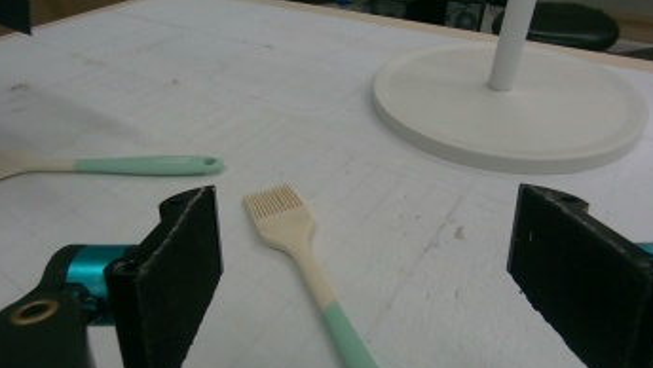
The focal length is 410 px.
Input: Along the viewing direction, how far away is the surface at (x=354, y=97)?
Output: 36.1cm
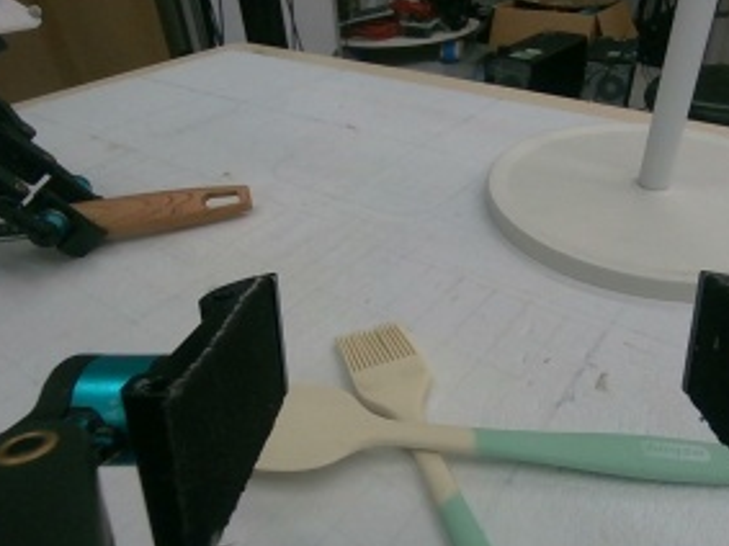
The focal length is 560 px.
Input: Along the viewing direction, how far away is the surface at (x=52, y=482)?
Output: 5.7cm
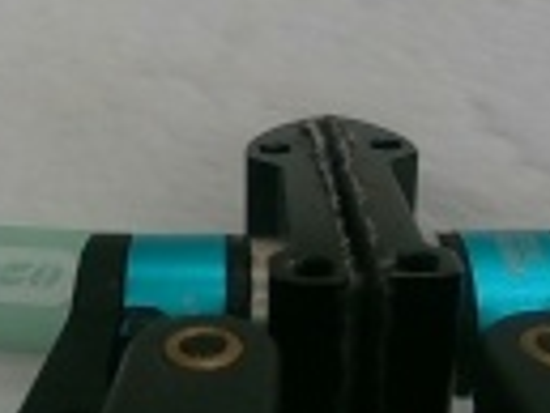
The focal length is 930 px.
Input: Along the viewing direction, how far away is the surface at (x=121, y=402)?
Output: 6.2cm
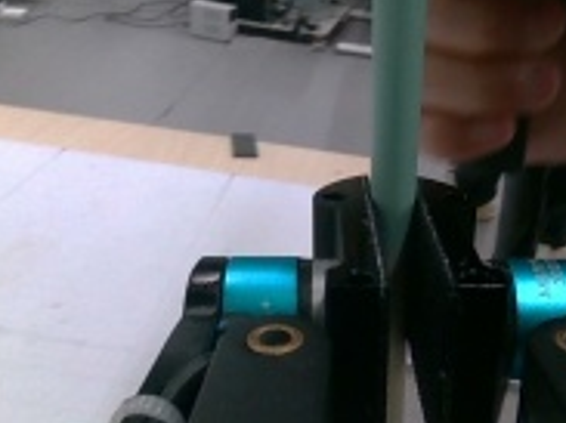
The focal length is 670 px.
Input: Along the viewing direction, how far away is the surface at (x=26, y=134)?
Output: 53.5cm
